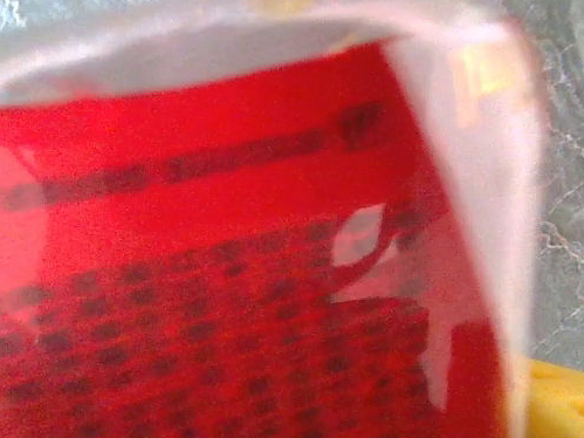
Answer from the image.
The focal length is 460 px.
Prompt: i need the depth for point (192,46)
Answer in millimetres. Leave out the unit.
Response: 84

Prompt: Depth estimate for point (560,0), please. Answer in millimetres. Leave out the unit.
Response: 96

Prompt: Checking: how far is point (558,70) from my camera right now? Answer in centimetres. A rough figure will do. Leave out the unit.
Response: 10

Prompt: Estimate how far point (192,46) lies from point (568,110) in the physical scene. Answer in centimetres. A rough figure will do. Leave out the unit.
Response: 8

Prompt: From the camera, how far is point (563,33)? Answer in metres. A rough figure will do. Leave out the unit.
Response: 0.10

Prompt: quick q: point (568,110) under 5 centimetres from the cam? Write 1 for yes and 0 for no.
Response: 0

